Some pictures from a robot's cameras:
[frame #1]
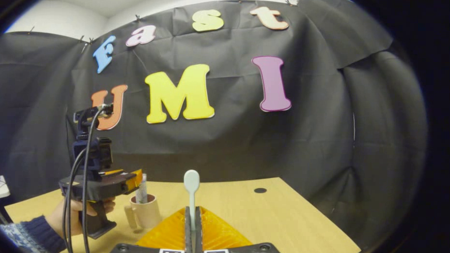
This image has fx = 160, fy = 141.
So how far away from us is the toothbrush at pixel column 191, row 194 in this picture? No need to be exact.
About 13 cm.
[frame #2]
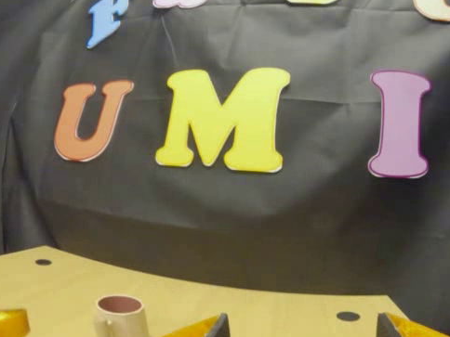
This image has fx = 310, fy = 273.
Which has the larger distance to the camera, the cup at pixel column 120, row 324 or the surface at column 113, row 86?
Farther: the surface at column 113, row 86
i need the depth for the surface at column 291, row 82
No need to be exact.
Looks like 77 cm.
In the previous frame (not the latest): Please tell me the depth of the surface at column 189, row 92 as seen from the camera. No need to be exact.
Depth: 75 cm.
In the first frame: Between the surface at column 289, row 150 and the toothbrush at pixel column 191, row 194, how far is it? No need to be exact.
I get 68 cm.
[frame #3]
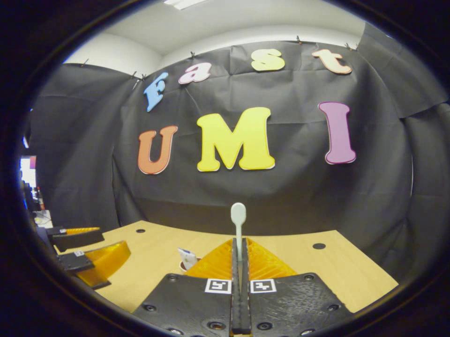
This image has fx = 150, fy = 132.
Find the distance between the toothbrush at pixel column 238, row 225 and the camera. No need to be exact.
Around 14 cm.
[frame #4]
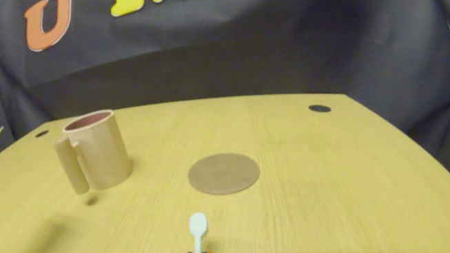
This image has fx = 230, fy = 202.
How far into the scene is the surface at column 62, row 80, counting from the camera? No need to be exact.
About 66 cm.
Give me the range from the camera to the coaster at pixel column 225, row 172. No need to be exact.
Estimated at 28 cm.
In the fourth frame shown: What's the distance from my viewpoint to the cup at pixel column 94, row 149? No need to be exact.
The depth is 24 cm.
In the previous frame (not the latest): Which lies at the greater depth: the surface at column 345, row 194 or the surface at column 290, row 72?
Looks like the surface at column 290, row 72.
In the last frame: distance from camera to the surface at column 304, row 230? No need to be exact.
Somewhere near 18 cm.
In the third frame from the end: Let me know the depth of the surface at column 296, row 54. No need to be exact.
Looks like 78 cm.
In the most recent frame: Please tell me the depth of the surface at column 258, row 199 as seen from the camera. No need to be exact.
Roughly 23 cm from the viewpoint.
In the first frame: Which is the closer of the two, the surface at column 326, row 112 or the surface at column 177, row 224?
That would be the surface at column 177, row 224.
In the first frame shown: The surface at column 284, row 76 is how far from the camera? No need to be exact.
Somewhere near 71 cm.
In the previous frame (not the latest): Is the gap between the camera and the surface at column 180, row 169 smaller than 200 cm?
Yes
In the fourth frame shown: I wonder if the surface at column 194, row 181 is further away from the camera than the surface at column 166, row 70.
No
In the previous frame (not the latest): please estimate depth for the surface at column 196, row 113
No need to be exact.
Looks like 77 cm.
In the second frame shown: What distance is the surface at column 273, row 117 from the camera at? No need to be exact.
About 77 cm.
